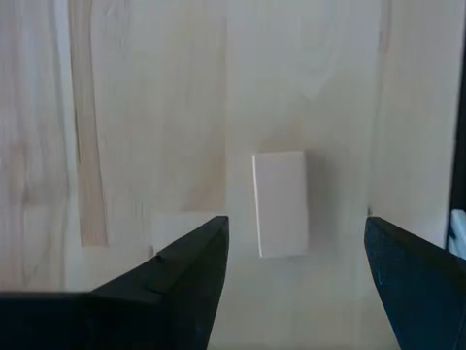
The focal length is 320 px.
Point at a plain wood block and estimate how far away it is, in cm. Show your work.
Location: (279, 168)
Opposite edges: (278, 153), (285, 255)
Size in pixels = sqrt((285 - 278)^2 + (255 - 153)^2) = 102 px
Real size ≈ 6.2 cm
Depth = focal length * real size / size in pixels = 320 * 6.2 / 102 = 19.5 cm
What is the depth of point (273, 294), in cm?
20.6
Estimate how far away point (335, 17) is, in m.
0.183
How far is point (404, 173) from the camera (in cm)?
19.9
